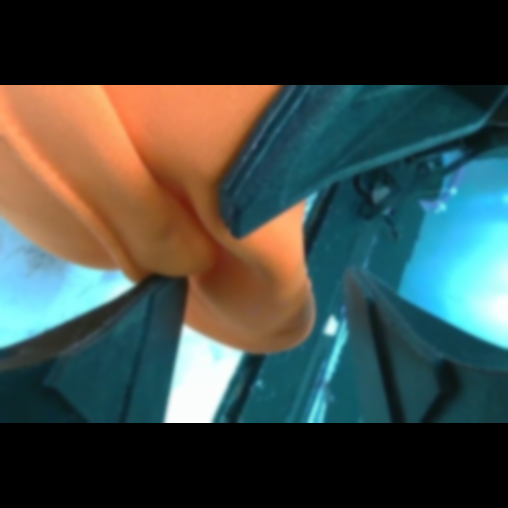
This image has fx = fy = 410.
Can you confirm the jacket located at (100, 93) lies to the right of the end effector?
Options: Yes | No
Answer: No
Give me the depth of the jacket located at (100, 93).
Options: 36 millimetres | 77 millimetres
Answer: 77 millimetres
